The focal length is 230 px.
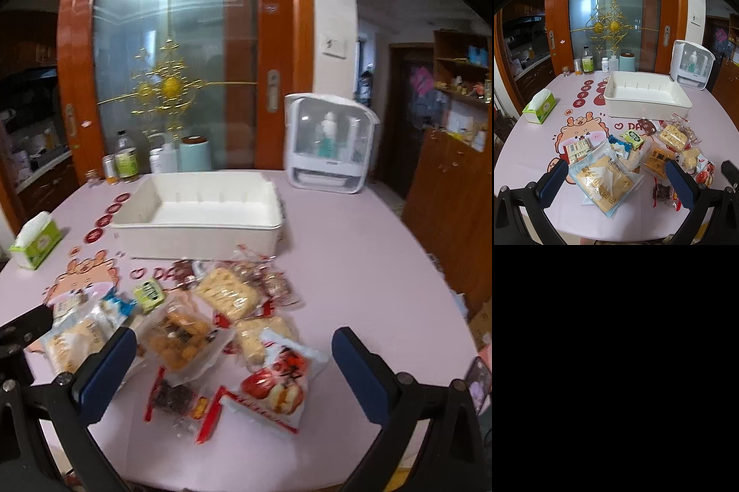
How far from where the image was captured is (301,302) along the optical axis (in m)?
0.358

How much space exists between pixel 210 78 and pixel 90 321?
0.789m

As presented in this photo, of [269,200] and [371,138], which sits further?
[371,138]

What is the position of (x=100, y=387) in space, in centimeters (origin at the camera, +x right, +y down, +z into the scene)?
(-5.5, 5.3, 6.3)

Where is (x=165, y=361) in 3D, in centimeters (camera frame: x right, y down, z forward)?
(-9.5, 13.5, 23.7)

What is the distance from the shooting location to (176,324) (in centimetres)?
27.3

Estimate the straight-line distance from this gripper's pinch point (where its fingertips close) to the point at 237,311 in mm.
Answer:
187

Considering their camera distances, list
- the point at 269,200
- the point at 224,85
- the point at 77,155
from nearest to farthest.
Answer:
the point at 269,200
the point at 224,85
the point at 77,155

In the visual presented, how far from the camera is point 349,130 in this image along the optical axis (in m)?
0.567

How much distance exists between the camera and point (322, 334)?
0.311m

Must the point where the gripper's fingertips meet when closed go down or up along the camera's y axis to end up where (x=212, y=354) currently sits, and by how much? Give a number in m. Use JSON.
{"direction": "down", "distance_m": 0.084}

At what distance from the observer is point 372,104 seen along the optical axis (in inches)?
94.68

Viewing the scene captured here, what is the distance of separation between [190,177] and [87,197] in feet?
1.409

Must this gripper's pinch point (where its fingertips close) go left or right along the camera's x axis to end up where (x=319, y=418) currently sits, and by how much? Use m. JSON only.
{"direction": "right", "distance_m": 0.097}

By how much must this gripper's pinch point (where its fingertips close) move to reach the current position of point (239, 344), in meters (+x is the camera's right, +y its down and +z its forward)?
(-0.002, 0.081, 0.151)

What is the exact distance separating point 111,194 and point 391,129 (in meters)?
3.414

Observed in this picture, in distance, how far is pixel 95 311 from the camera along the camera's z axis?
0.278 metres

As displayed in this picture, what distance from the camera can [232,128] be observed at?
764mm

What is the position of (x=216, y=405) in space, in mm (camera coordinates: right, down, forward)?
(-33, 184, 221)

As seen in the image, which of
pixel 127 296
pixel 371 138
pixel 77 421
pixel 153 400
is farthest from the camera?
pixel 371 138

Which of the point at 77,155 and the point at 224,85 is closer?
the point at 224,85

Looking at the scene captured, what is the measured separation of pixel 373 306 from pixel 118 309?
41.1cm

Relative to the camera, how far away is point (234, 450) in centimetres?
18.3

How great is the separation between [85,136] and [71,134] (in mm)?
96

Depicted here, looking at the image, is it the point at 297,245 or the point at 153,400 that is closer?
the point at 153,400

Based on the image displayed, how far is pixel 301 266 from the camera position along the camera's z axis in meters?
0.424

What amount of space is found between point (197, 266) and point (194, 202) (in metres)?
0.262
